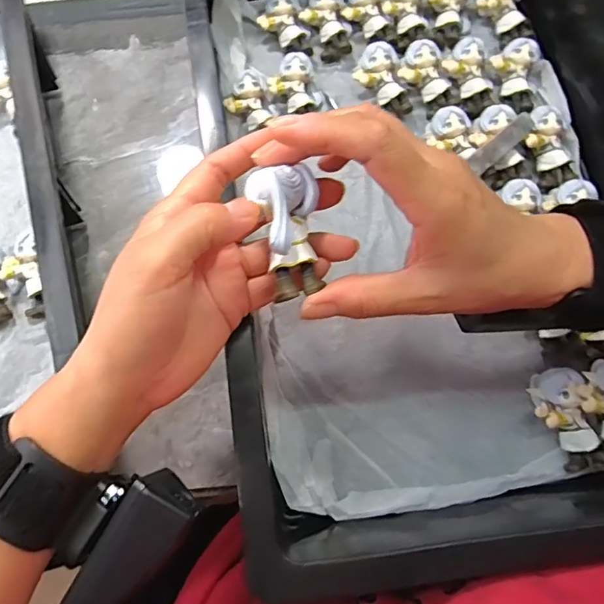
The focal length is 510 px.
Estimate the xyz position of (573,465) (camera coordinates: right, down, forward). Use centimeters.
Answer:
(16.5, 9.9, 34.8)

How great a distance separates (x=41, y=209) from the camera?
28.2 cm

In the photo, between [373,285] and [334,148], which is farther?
[373,285]

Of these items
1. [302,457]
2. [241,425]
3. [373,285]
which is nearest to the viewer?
[373,285]

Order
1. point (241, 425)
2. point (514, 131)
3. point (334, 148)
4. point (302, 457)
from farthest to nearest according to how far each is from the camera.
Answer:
1. point (514, 131)
2. point (302, 457)
3. point (241, 425)
4. point (334, 148)

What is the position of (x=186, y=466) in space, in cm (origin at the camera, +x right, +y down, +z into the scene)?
(-8.1, 11.0, 34.4)

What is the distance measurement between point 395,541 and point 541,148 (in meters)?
0.290

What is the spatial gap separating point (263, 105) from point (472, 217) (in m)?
0.233

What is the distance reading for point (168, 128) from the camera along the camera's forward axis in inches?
15.74

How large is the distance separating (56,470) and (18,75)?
0.829 ft

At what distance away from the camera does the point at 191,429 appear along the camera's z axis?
0.353 meters

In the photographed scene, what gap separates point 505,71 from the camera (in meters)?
0.405

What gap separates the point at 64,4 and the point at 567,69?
43.1cm

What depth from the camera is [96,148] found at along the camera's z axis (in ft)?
1.272

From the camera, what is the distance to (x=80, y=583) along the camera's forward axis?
0.710 ft

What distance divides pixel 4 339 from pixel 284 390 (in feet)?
0.663

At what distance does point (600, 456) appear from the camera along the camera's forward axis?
0.338 m

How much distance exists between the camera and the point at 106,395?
0.667ft

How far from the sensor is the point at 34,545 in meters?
0.198

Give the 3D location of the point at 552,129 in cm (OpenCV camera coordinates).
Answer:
(17.8, -12.7, 38.6)

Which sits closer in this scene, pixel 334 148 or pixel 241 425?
pixel 334 148

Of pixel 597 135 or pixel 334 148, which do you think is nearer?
pixel 334 148

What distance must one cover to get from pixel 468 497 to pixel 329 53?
1.122ft
